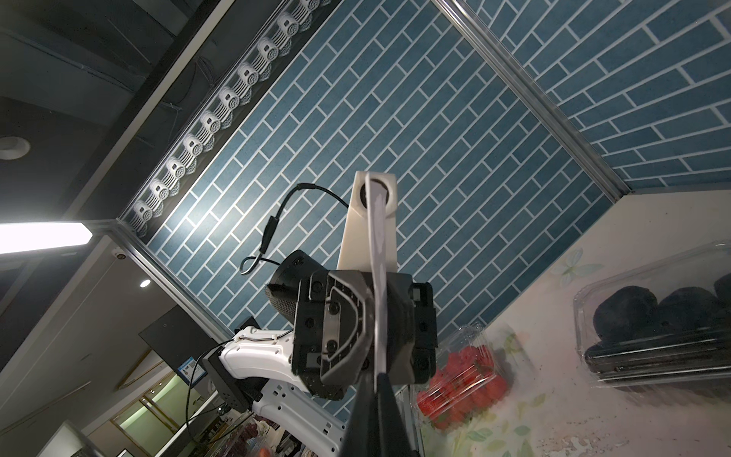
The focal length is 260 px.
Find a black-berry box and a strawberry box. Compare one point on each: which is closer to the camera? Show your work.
Black-berry box: at (652, 316), depth ≈ 32.5 cm
Strawberry box: at (463, 376), depth ≈ 51.8 cm
Comparison: 32.5 < 51.8
Closer to the camera: black-berry box
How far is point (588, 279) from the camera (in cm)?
53.2
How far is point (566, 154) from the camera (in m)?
0.674
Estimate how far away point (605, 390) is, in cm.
37.0
